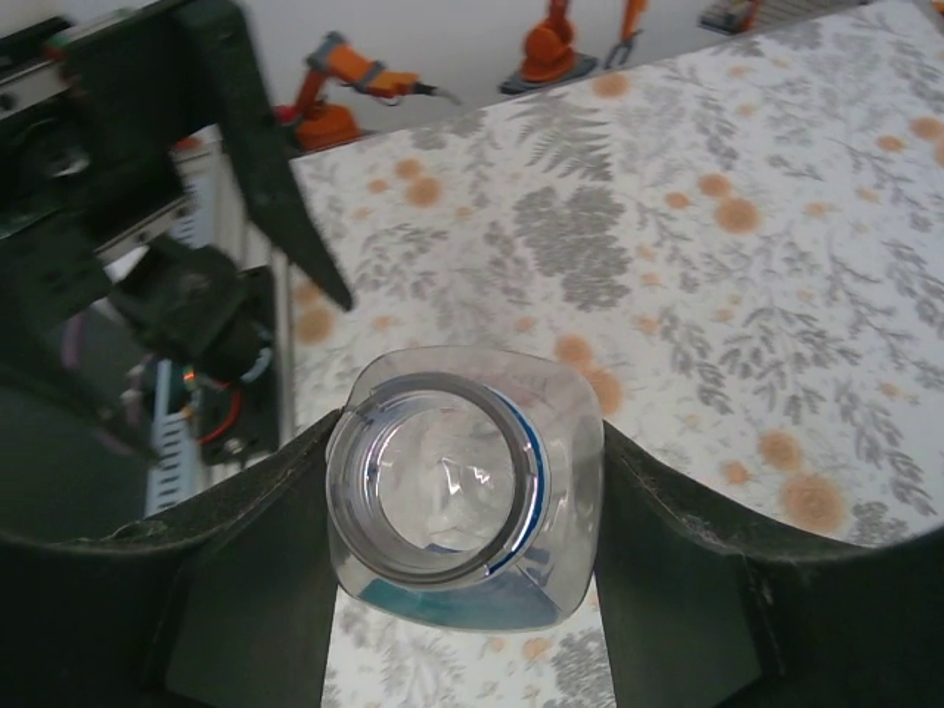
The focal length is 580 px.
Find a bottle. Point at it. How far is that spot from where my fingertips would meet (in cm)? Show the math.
Where the fingertips would meet: at (468, 426), depth ~ 14.9 cm
Bottle: at (463, 483), depth ~ 11.3 cm
Forward = object depth - fingertip depth = 11.3 - 14.9 = -3.6 cm
Right of the fingertips ~ 0.0 cm
Down from the fingertips ~ 0.6 cm
Distance = sqrt(forward**2 + right**2 + down**2) = sqrt((-3.6)**2 + 0.0**2 + 0.6**2) = 3.6 cm
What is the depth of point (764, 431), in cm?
43.7
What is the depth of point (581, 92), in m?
0.638
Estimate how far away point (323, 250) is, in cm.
24.5
